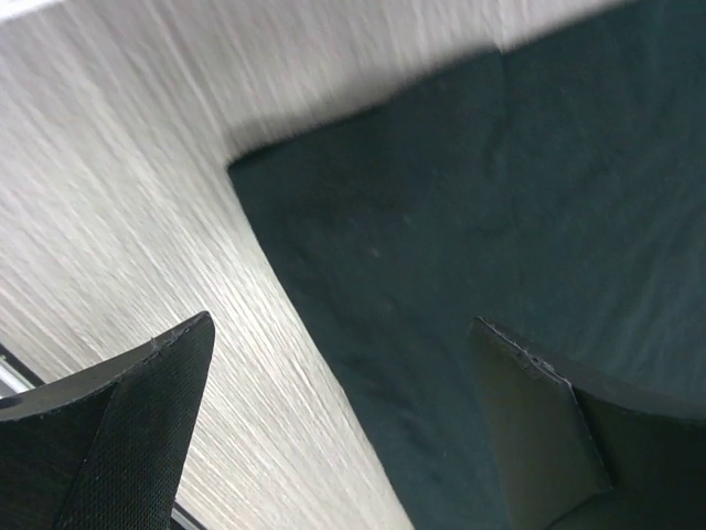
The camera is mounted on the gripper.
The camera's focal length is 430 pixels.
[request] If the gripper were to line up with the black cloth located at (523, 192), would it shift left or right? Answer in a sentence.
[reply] For alignment with the black cloth, the direction of travel is right.
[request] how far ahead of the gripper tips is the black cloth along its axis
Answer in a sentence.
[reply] Depth-wise, along the approach, the black cloth lies in front of the fingers by 9.9 centimetres.
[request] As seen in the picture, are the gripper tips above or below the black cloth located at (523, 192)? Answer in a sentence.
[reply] In the picture, the gripper tips are below the black cloth located at (523, 192).
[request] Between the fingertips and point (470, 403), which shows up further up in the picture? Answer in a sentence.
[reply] The fingertips are further up in the picture.
